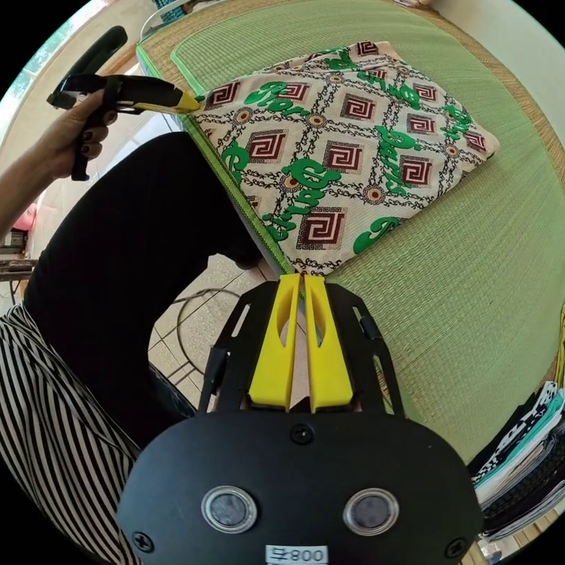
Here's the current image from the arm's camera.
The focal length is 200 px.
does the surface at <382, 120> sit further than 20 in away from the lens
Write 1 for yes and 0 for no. 0
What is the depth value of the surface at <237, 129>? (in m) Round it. 0.19 m
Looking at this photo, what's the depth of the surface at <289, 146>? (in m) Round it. 0.19 m
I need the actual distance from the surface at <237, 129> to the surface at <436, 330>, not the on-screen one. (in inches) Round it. 14 in
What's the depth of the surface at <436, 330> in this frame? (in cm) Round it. 20 cm
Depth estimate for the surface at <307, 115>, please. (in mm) 185 mm
